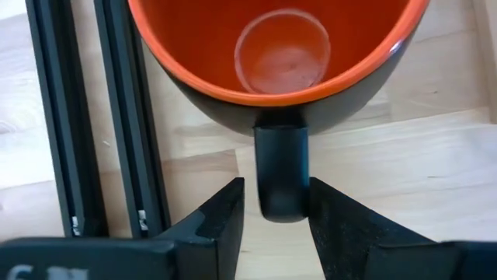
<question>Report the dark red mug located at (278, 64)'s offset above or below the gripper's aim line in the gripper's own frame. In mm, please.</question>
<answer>It's 48 mm up.</answer>
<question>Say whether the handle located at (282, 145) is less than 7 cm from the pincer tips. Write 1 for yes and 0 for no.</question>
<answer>1</answer>
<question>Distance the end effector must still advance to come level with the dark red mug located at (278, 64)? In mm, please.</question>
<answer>Something like 58 mm.</answer>
